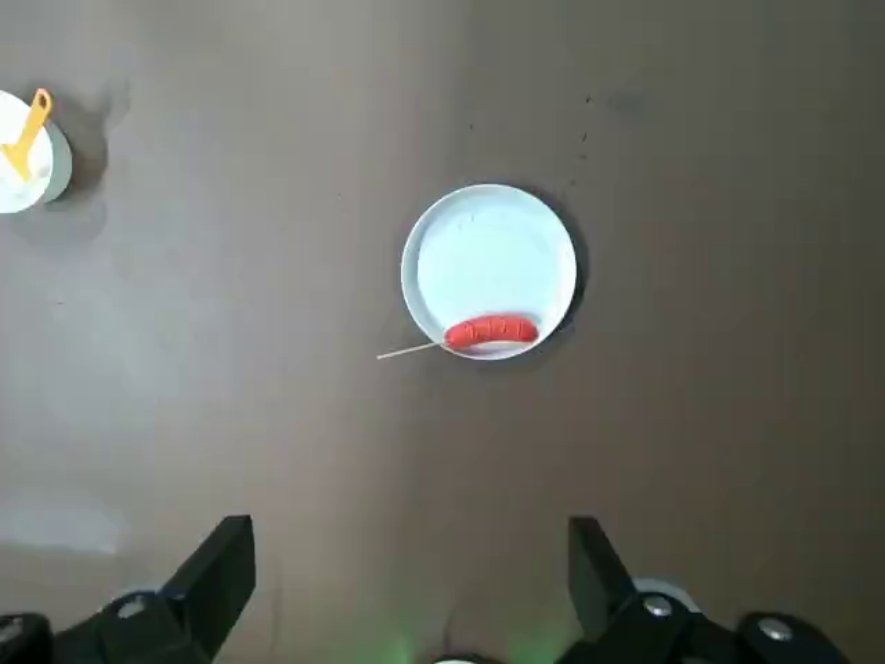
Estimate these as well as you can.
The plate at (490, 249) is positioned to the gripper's right.
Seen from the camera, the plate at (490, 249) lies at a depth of 0.570 m.
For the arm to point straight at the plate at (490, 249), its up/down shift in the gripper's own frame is 0.096 m up.
